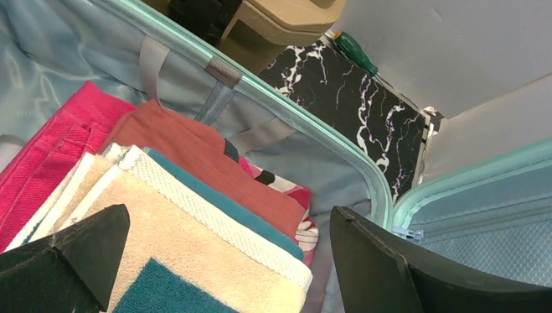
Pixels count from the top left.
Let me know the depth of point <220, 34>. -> about 316 millimetres
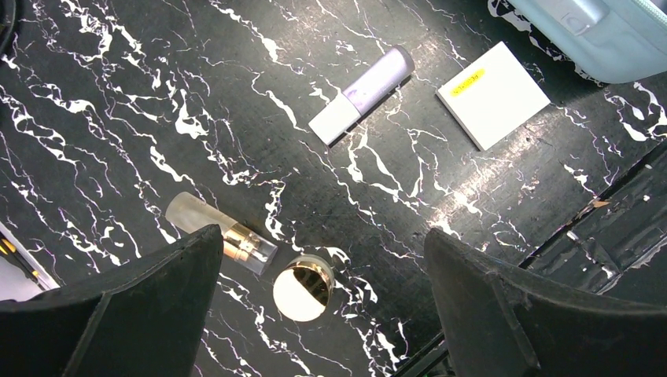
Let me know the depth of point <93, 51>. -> about 388 millimetres
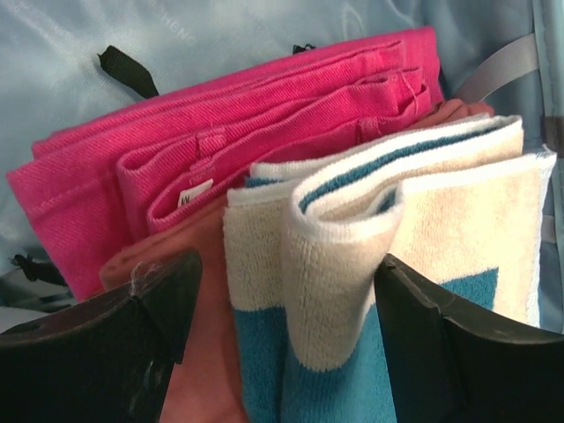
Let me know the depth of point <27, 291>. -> about 214 millimetres
